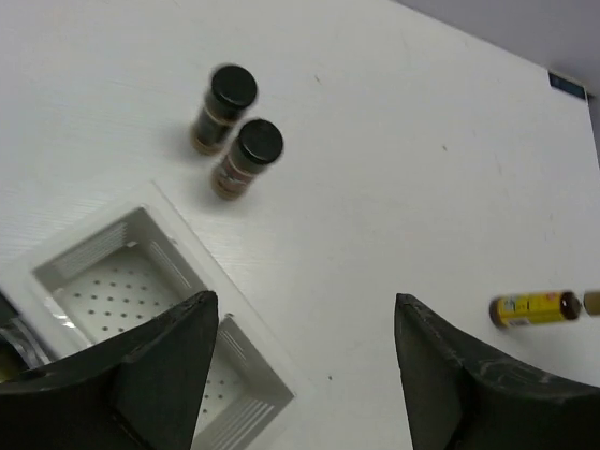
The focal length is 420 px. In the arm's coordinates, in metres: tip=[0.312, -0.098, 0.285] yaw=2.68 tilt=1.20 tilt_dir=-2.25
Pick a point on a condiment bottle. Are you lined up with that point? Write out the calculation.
Condiment bottle: pixel (559, 305)
Spot straight below the gripper: (168, 340)
Error right in the picture ≈ 0.414 m
Error up in the picture ≈ 0.045 m
Picture right, in the arm's axes = (cos(yaw), sin(yaw)) = (cos(2.68), sin(2.68)) = (-0.895, 0.445)
Picture up, in the arm's axes = (-sin(yaw), cos(yaw)) = (-0.445, -0.895)
Move = error right × picture right + error up × picture up = 0.414 × (-0.895, 0.445) + 0.045 × (-0.445, -0.895) = (-0.391, 0.144) m
Goal = tip + move = (0.312, -0.098) + (-0.391, 0.144) = (-0.079, 0.046) m
Distance to move = √((-0.391)² + 0.144²) = 0.417 m
Lined up (within 0.02 m)? 0.417 ≥ 0.02, so no
